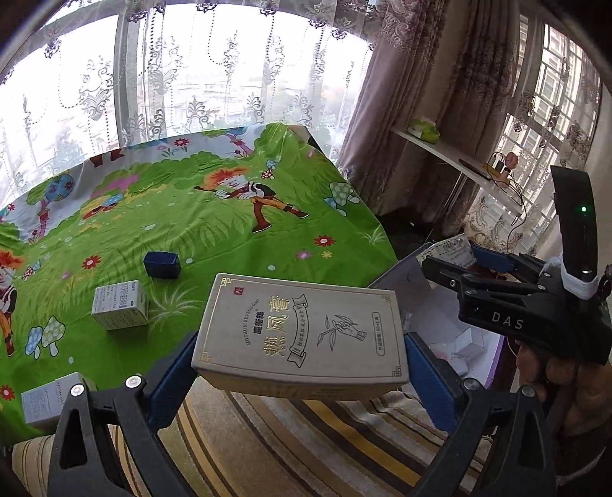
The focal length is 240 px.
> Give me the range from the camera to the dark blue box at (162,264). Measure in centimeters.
27.2 cm
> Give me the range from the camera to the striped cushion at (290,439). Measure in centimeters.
12.0 cm
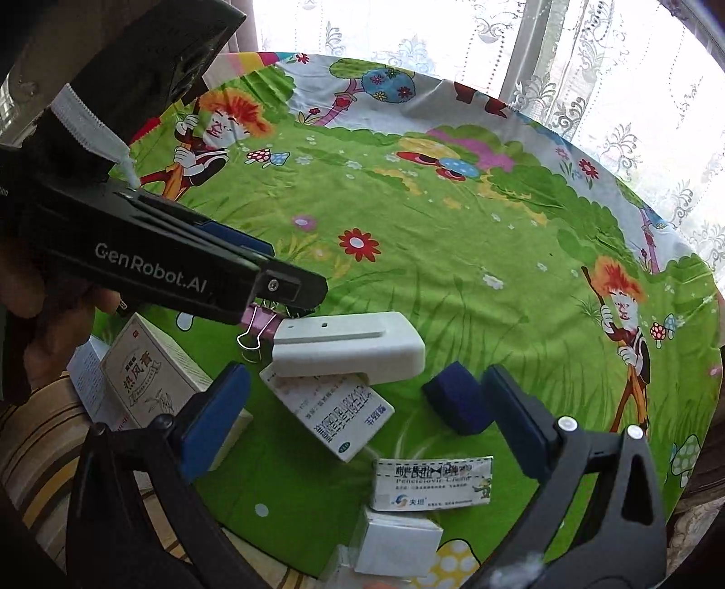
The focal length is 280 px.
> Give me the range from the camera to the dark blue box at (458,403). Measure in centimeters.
15.4 cm
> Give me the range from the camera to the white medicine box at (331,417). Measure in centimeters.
13.3 cm
